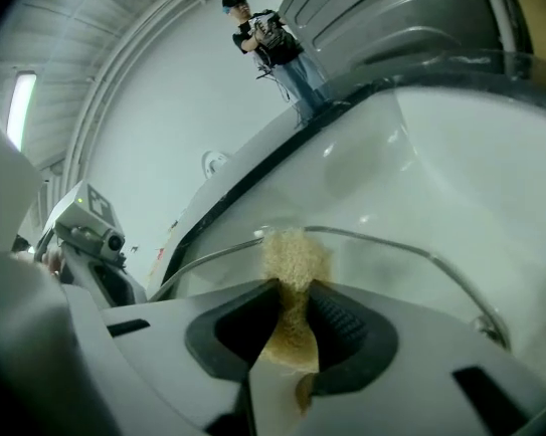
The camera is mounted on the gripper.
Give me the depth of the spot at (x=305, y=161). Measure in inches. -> Its depth is about 5.9 in.
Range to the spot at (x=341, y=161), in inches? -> Looks like 5.6 in.
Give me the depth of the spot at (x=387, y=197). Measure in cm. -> 13.4 cm from the camera.
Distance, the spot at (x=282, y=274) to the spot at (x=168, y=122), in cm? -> Approximately 243.5 cm.
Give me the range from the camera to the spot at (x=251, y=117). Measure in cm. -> Around 168.0 cm.
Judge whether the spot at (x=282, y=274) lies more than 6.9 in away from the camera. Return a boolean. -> false
